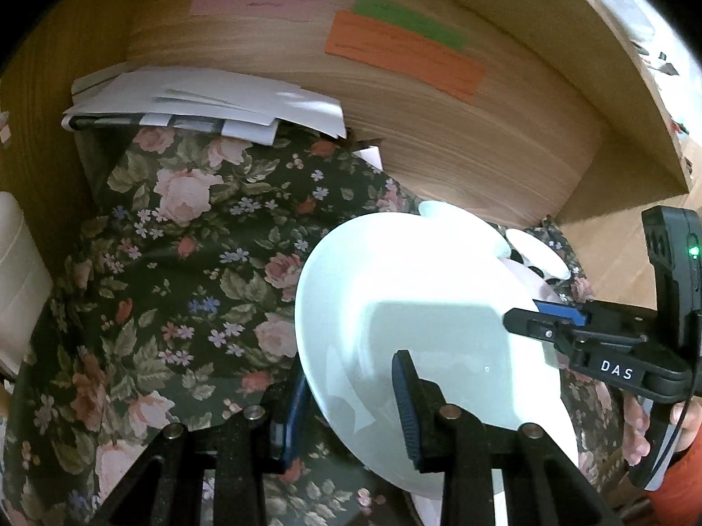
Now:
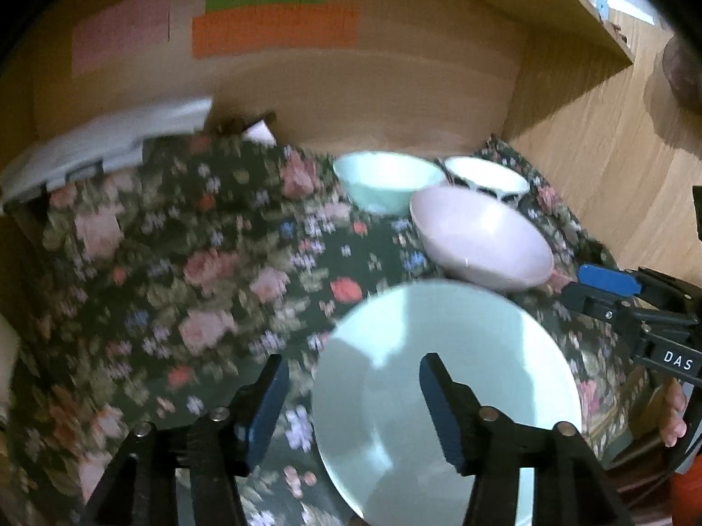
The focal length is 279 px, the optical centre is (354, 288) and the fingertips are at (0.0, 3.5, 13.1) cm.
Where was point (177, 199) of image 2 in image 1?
[280, 193]
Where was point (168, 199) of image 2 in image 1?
[272, 190]
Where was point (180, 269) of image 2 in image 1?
[261, 265]
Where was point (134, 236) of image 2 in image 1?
[220, 213]
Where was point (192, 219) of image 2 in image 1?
[283, 217]
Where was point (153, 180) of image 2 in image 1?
[266, 165]
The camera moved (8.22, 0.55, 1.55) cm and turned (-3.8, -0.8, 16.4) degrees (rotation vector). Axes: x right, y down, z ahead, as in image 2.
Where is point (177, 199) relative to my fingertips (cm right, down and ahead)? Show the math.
Same point in image 1: (280, 193)
Lens distortion: too large to triangulate
Depth by eye ≈ 21.7 cm
Right of the camera ≈ -17.0 cm
Down from the camera ≈ -8.5 cm
From the fingertips = (right, down, depth) − fingertips = (-17.0, -8.5, 21.7) − (0.0, 3.5, 13.1) = (-17.0, -12.0, 8.6) cm
Between the fingers? no
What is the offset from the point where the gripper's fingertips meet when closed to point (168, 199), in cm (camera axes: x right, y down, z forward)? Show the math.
Same point in image 1: (272, 190)
Lens distortion: too large to triangulate
Depth by eye ≈ 21.0 cm
Right of the camera ≈ -17.5 cm
Down from the camera ≈ -8.4 cm
From the fingertips = (right, down, depth) − fingertips = (-17.5, -8.4, 21.0) − (0.0, 3.5, 13.1) = (-17.5, -11.9, 7.9) cm
Between the fingers? no
